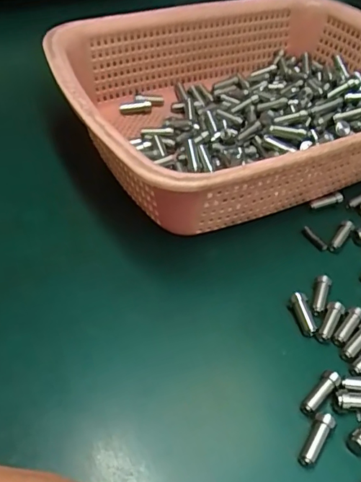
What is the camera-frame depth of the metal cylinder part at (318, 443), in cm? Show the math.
Edge pixels: (329, 413), (303, 466)
True size across the line of sight ≈ 3.0 cm
Apparent size = sqrt((329 - 303)^2 + (466 - 413)^2) = 59 px
Focal length ≈ 490 px
Distance from the camera = focal length * true size / apparent size = 490 * 3.0 / 59 = 24.9 cm
